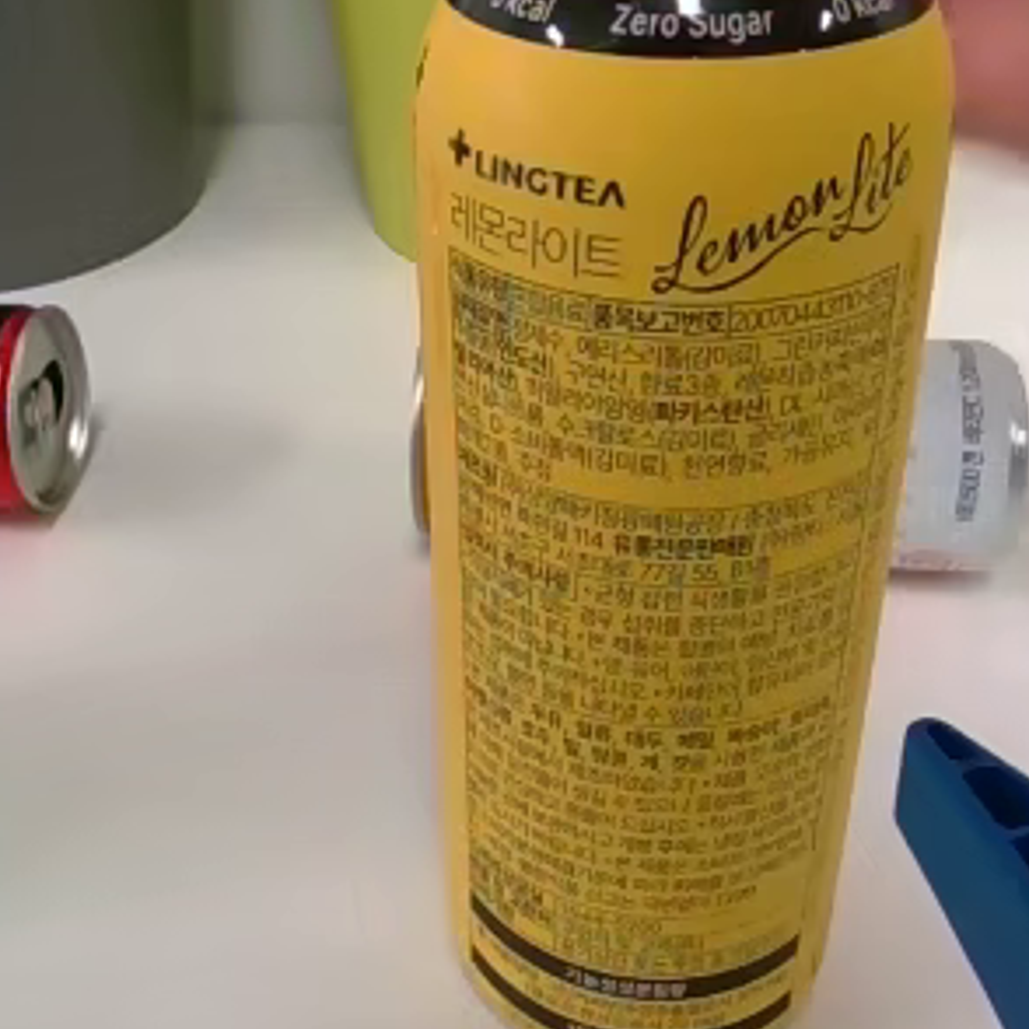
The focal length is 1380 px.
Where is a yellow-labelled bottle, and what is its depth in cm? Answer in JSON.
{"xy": [684, 169], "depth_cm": 13.6}
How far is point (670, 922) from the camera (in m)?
0.194
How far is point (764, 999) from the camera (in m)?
0.210
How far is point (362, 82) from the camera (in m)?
0.465
